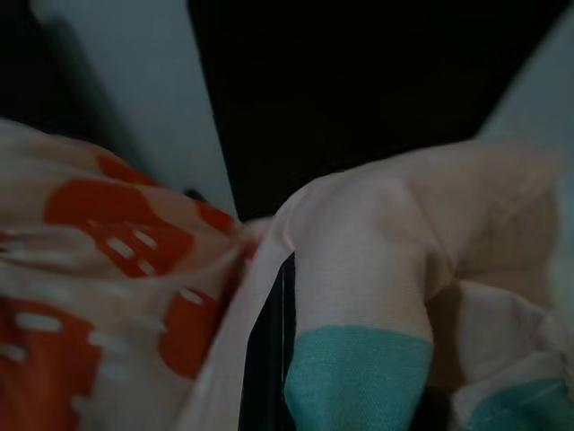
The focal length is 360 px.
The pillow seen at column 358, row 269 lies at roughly 7.0 cm from the camera.
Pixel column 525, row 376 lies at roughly 7.4 cm from the camera.
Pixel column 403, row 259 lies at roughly 7.3 cm from the camera.
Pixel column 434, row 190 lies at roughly 9.3 cm from the camera.
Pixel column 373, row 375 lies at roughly 6.1 cm from the camera.
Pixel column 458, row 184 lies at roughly 9.9 cm from the camera.
